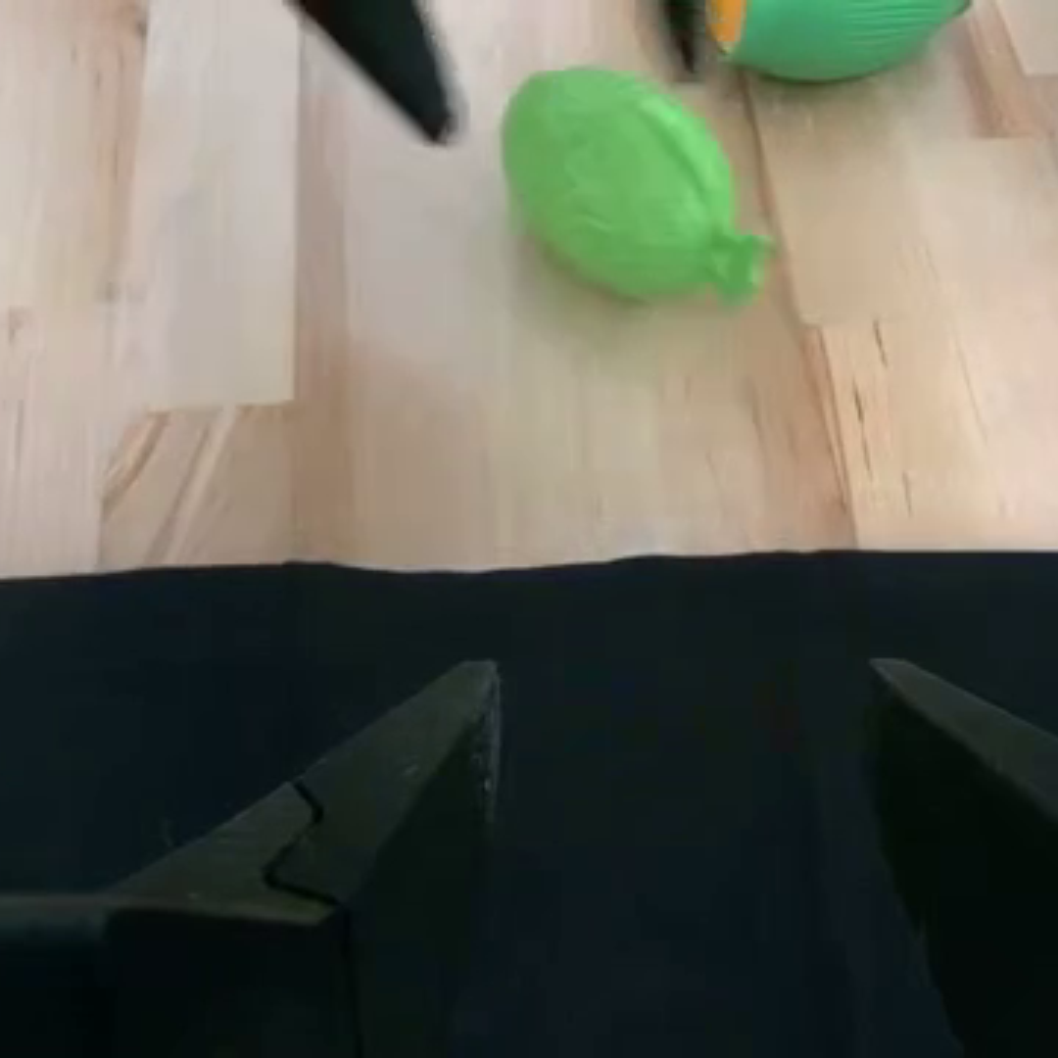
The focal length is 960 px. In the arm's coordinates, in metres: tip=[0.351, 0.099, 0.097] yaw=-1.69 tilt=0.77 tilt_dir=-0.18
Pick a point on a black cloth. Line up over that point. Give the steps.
Black cloth: pixel (45, 721)
Where the gripper would land: (633, 813)
Offset right in the picture ≈ -0.121 m
Offset up in the picture ≈ 0.016 m
Picture right, in the arm's axes = (cos(yaw), sin(yaw)) = (cos(-1.69), sin(-1.69)) = (-0.119, -0.993)
Picture up, in the arm's axes = (-sin(yaw), cos(yaw)) = (0.993, -0.119)
Move = offset right × picture right + offset up × picture up = -0.121 × (-0.119, -0.993) + 0.016 × (0.993, -0.119) = (0.030, 0.118) m
Goal = tip + move = (0.351, 0.099) + (0.030, 0.118) = (0.381, 0.217) m
Distance to move = √(0.030² + 0.118²) = 0.122 m
Lined up before the move (within 0.02 m)? 0.122 ≥ 0.02, so no
